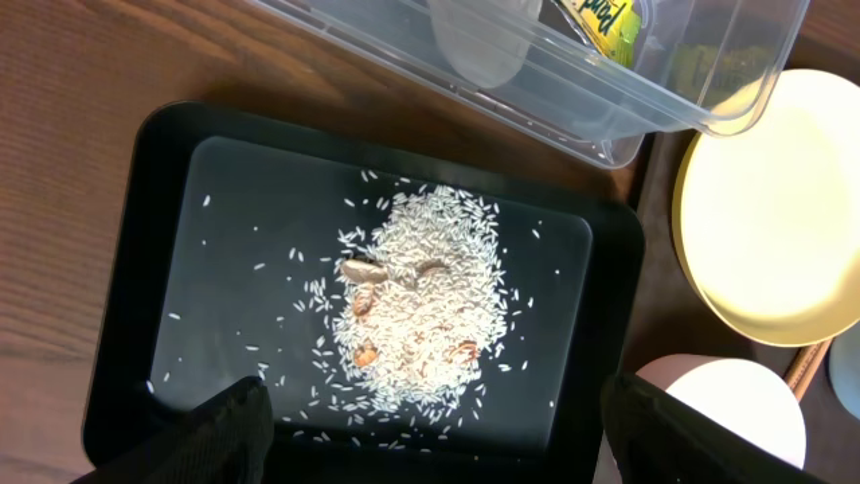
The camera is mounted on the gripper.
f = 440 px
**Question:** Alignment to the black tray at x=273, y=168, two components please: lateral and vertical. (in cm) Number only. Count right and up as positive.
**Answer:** (-9.1, 0.1)

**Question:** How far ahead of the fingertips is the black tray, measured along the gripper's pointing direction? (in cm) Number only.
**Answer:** 17.1

